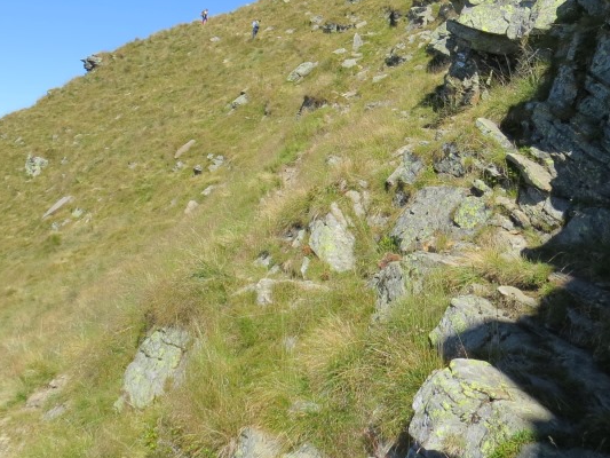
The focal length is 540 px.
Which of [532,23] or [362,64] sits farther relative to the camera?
[362,64]

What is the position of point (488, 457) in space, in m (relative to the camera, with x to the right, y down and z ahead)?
(1.70, 2.06, 5.02)

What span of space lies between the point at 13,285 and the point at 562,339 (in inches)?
928

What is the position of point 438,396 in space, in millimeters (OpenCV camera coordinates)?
(1427, 1725, 5748)

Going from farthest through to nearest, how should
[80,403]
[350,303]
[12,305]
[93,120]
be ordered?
1. [93,120]
2. [12,305]
3. [80,403]
4. [350,303]

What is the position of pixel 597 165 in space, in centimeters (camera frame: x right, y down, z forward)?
(472, -99, 796)

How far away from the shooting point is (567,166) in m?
8.61

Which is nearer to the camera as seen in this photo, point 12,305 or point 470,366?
point 470,366

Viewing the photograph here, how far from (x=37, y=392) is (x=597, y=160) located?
12053 millimetres

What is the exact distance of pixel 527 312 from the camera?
6.83 metres

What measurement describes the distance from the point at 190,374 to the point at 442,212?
494 centimetres

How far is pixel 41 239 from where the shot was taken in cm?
2796

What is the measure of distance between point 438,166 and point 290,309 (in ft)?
13.8

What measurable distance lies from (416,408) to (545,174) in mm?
5138

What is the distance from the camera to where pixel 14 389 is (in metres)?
13.3

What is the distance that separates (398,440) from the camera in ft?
20.5

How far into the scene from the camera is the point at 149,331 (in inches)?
443

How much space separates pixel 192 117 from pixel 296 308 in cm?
2412

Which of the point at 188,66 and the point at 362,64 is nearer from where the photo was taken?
the point at 362,64

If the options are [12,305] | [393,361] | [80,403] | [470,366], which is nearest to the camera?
[470,366]

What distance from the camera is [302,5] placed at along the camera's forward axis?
39.5m

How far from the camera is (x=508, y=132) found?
10.7 m

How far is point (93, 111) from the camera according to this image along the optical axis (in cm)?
3948
